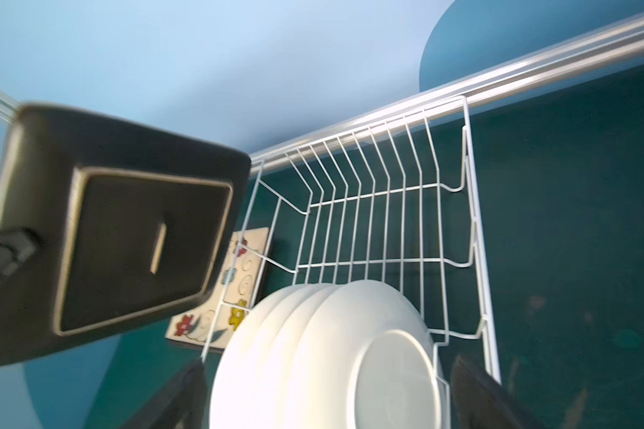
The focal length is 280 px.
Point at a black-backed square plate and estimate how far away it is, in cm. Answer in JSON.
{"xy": [124, 194], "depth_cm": 23.5}
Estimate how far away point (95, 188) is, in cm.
21.9
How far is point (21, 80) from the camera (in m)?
0.541
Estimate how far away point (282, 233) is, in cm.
54.5
